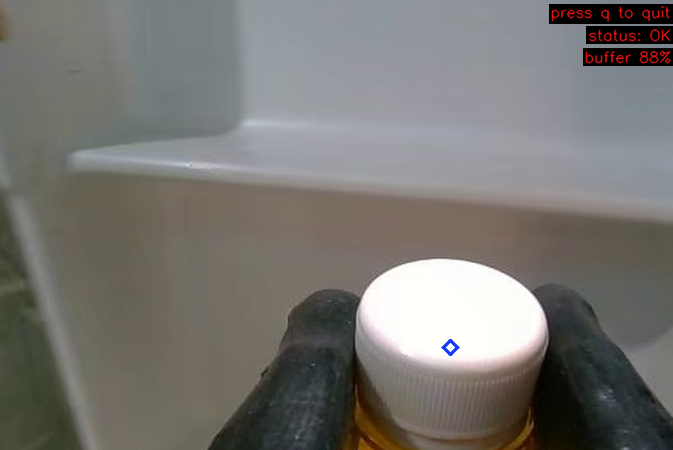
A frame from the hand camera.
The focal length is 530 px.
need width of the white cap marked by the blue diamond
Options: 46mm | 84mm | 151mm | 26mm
26mm

